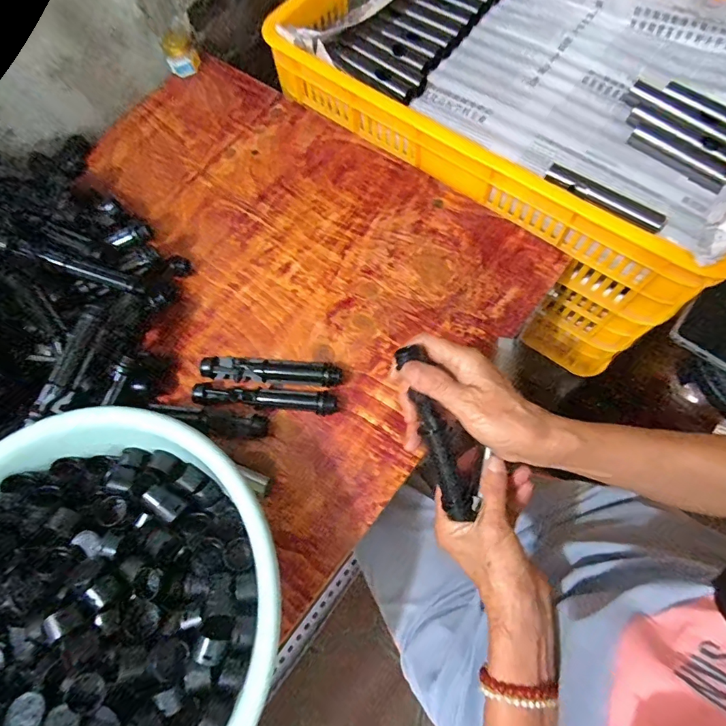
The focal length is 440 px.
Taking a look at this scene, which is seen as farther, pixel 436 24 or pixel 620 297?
pixel 436 24

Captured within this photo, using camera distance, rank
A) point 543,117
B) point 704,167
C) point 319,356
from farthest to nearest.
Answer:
point 543,117 → point 704,167 → point 319,356

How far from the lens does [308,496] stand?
421 millimetres

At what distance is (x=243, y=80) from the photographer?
63.0 centimetres

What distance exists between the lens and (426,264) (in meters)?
0.495

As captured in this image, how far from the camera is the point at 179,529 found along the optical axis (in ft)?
1.218

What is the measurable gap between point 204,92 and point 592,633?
754mm

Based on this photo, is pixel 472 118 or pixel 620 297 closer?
pixel 620 297

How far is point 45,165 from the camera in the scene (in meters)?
0.524

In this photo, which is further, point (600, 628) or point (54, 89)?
point (54, 89)

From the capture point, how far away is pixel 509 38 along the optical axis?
63.2 cm

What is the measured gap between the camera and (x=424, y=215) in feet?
1.692

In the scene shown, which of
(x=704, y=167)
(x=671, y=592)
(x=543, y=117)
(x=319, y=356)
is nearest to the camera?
(x=671, y=592)

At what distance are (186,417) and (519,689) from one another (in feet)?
1.162

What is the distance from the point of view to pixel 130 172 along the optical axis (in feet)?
1.921

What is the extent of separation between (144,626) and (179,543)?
61 mm

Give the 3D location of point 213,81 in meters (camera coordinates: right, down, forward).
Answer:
(-0.217, -0.409, 0.636)

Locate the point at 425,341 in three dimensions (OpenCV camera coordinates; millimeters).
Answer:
(48, -16, 335)

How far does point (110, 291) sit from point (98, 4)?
0.384 m

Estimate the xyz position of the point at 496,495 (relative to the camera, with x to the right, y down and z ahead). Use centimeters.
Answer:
(10.2, 10.1, 33.4)

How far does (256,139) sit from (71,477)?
46.0 cm

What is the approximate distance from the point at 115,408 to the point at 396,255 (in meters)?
0.323

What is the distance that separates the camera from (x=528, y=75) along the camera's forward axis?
1.975ft
